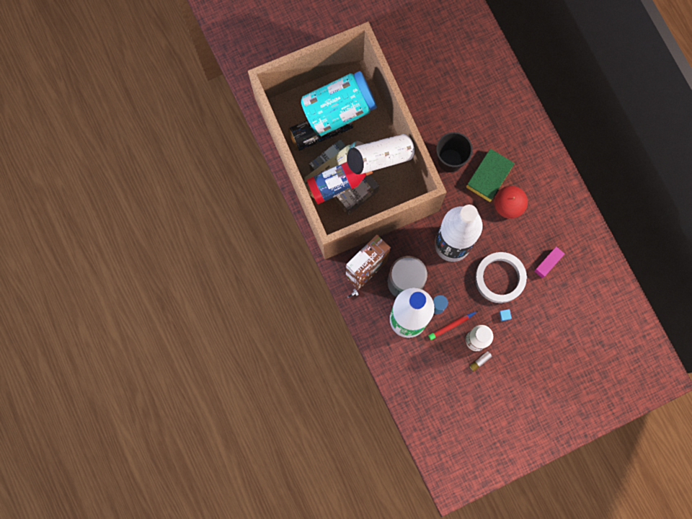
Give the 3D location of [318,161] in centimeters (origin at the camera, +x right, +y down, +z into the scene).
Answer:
(-5.6, -20.3, 219.0)

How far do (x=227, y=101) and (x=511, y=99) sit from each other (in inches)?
43.90

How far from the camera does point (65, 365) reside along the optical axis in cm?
299.5

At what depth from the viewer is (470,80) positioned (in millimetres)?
2277

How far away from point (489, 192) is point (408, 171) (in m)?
0.18

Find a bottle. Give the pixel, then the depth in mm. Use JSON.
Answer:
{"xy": [334, 182], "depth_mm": 2077}

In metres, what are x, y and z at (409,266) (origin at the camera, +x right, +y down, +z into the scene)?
(0.126, 0.014, 2.096)

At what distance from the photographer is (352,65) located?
2279 millimetres

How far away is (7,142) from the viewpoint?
310.6 centimetres

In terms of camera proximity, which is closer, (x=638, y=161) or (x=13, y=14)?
(x=638, y=161)

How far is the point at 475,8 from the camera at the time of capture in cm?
230.4

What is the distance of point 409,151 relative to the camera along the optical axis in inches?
81.95

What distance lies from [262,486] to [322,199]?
1144 millimetres

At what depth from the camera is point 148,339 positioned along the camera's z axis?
300.8cm

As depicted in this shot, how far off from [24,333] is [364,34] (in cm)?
144.9

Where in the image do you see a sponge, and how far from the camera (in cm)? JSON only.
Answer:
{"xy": [490, 175], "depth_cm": 221.4}

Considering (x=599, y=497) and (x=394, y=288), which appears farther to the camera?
(x=599, y=497)

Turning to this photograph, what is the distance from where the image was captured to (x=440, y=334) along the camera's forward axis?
7.137 ft

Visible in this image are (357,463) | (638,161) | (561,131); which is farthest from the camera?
(357,463)
